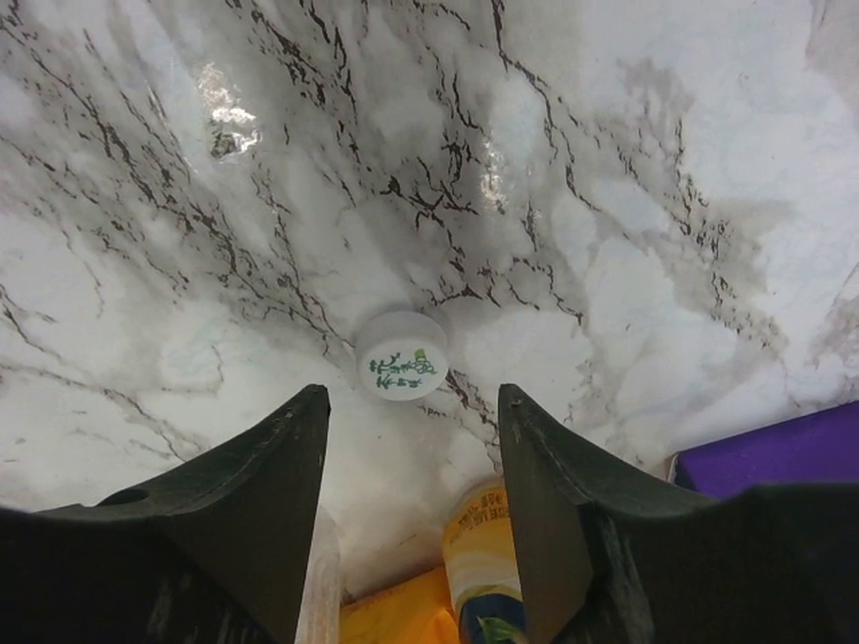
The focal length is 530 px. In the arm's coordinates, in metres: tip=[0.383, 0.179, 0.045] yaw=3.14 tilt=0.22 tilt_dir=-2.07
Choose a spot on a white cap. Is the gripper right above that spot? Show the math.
White cap: at (403, 356)
Going straight down, the gripper lands at: (407, 353)
Error right in the picture ≈ -0.001 m
Error up in the picture ≈ -0.001 m
Picture right, in the arm's axes = (cos(yaw), sin(yaw)) = (cos(3.14), sin(3.14)) = (-1.000, 0.002)
Picture up, in the arm's axes = (-sin(yaw), cos(yaw)) = (-0.002, -1.000)
Move = error right × picture right + error up × picture up = -0.001 × (-1.000, 0.002) + (-0.001) × (-0.002, -1.000) = (0.001, 0.001) m
Goal = tip + move = (0.383, 0.179) + (0.001, 0.001) = (0.384, 0.180) m
Length of the move = √(0.001² + 0.001²) = 0.001 m
Lined up (within 0.02 m)? 0.001 < 0.02, so yes
